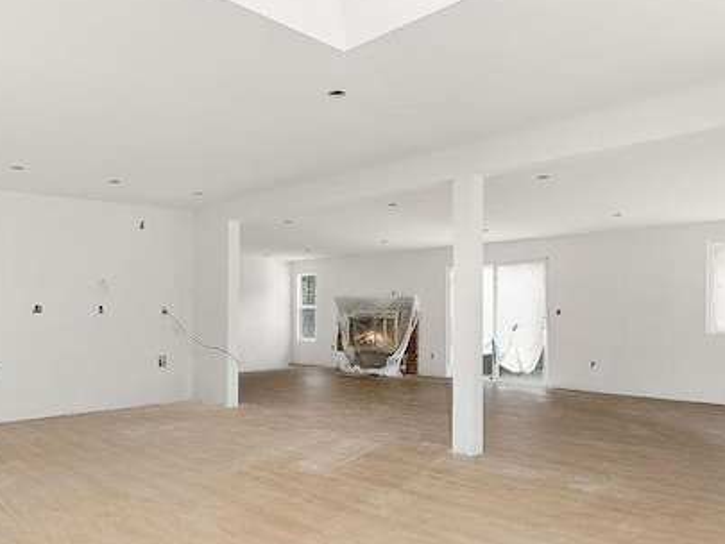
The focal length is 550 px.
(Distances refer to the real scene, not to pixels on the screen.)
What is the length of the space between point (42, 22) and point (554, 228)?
720 centimetres

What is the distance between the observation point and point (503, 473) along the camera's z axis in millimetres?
3967

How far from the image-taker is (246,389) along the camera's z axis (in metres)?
8.22

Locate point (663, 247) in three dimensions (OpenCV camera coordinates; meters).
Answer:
(4.12, -0.30, 8.18)

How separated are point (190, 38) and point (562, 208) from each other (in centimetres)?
524

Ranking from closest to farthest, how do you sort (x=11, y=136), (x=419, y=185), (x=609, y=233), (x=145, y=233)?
(x=11, y=136)
(x=419, y=185)
(x=145, y=233)
(x=609, y=233)

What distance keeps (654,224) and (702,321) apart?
56.2 inches

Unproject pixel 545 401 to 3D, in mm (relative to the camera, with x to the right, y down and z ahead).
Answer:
(2386, 1737, 7472)

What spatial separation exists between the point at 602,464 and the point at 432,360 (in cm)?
596

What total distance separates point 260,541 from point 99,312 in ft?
15.0

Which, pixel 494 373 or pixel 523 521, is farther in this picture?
pixel 494 373

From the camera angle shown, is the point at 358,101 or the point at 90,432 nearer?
the point at 358,101

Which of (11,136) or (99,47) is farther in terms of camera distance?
(11,136)

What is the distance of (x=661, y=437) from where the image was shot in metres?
5.40

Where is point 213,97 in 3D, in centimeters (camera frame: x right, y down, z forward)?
(-92, -106, 337)

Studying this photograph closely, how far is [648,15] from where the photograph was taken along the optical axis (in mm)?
2666

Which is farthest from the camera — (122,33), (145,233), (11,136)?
(145,233)

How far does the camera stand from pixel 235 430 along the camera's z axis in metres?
5.22

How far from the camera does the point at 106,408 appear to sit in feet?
20.4

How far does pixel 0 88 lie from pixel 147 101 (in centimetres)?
83

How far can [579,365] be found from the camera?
28.9 feet

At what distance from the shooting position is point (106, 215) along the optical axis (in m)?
6.43

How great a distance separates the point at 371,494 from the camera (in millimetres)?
3417
